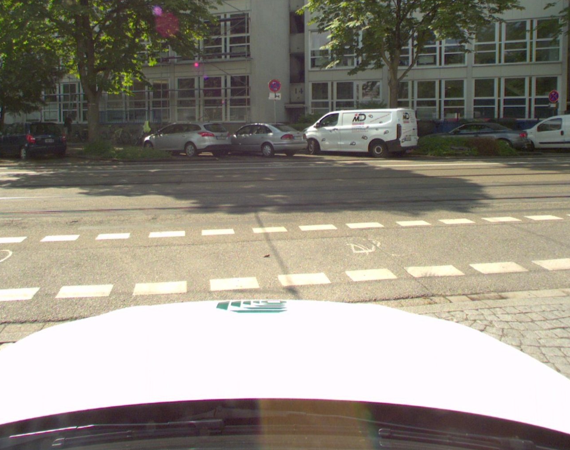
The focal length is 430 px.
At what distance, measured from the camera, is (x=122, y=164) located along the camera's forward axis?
14918mm

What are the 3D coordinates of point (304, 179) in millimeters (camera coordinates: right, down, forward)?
(456, -1125, 10792)

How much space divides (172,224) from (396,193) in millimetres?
4625

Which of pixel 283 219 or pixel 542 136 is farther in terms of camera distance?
pixel 542 136

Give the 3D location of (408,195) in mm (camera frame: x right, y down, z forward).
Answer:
(2369, -594, 8693)

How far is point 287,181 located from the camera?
10.5m

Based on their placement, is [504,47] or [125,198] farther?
[504,47]

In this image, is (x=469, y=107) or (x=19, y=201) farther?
(x=469, y=107)

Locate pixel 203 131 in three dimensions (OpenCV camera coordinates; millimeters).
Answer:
(-3267, -3633, 16602)

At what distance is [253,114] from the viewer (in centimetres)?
2494

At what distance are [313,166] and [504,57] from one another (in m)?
22.0

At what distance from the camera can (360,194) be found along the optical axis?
883 cm

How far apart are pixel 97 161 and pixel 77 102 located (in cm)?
1599

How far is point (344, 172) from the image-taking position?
1208 centimetres

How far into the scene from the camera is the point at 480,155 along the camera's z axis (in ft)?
58.1

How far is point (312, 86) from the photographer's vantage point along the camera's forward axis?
101 feet

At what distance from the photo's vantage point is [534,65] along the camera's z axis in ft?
92.6

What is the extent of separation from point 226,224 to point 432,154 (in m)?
14.0

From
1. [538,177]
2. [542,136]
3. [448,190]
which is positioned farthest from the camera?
[542,136]

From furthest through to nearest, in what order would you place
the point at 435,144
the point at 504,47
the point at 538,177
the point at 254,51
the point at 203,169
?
the point at 504,47 > the point at 254,51 > the point at 435,144 > the point at 203,169 > the point at 538,177

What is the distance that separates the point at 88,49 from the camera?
16.6 m

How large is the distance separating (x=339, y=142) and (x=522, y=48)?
18623 millimetres

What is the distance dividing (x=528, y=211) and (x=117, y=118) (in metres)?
24.2
